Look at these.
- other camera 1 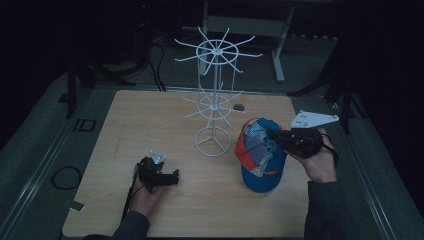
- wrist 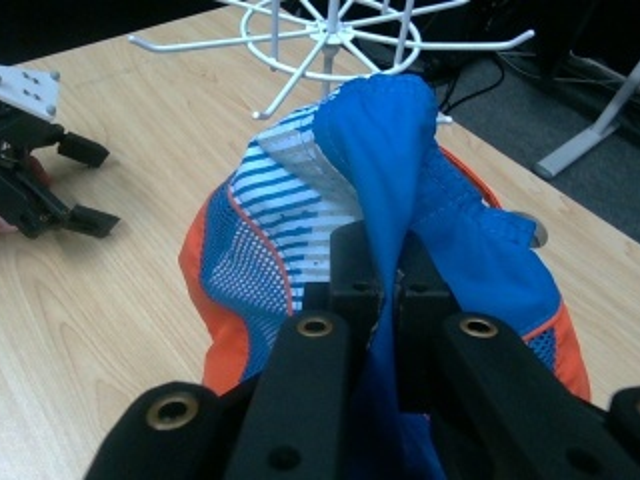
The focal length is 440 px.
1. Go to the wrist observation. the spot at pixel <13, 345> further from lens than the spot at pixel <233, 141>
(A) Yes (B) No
(B)
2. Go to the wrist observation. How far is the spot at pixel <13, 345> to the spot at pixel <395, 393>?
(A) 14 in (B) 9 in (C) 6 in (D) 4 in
(A)
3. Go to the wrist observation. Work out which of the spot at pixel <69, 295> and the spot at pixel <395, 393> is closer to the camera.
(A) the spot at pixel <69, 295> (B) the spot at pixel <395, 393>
(B)
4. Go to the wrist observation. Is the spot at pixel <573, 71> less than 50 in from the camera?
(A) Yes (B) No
(B)
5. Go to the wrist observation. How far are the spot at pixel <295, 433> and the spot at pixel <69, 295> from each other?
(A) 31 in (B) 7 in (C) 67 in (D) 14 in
(D)
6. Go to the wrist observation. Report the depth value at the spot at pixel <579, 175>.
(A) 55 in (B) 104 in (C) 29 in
(A)
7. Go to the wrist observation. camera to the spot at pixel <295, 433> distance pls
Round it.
2 in
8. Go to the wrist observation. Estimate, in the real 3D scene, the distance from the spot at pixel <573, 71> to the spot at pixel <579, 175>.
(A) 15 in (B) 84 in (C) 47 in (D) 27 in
(D)
